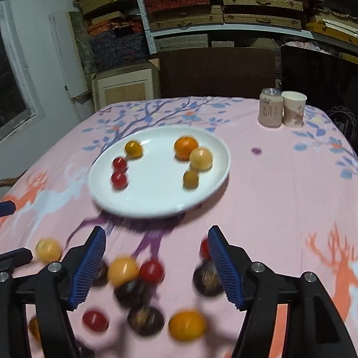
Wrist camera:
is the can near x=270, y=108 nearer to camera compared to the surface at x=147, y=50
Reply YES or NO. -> YES
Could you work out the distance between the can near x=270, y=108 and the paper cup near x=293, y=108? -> Approximately 0.066 m
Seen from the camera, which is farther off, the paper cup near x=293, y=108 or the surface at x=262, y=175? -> The paper cup near x=293, y=108
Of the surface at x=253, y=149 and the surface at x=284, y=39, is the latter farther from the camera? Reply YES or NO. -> YES
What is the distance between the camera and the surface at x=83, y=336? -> Approximately 0.151 m
